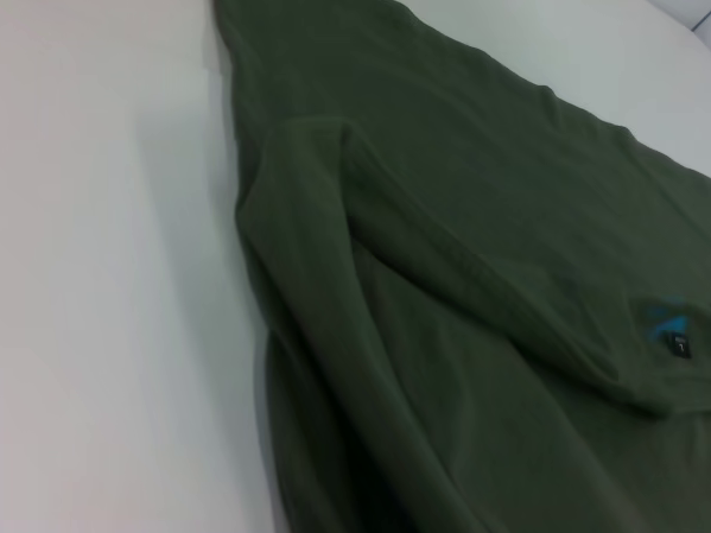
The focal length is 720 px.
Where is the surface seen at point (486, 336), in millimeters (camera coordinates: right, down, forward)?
(54, 29, 299)

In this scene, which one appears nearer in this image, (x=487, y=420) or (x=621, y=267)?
(x=487, y=420)

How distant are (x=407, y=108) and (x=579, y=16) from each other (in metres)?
0.428

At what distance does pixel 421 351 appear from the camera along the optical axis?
27.1cm

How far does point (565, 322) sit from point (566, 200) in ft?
0.384

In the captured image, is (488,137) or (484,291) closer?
(484,291)

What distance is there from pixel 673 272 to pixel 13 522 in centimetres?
40.8

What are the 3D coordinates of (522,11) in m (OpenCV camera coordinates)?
(0.145, -0.221, 0.637)

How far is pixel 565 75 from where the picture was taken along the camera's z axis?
59.2 centimetres

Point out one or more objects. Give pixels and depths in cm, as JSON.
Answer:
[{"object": "shirt", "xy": [448, 286], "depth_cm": 30.1}]

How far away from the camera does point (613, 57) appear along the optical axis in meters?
0.709

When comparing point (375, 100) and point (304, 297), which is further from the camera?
point (375, 100)

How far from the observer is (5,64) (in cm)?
24.5

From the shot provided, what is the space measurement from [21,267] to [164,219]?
0.053 m

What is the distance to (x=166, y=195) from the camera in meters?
0.249

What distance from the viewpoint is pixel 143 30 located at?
0.994 feet

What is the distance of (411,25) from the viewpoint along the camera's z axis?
0.457m

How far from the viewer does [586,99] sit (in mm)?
583
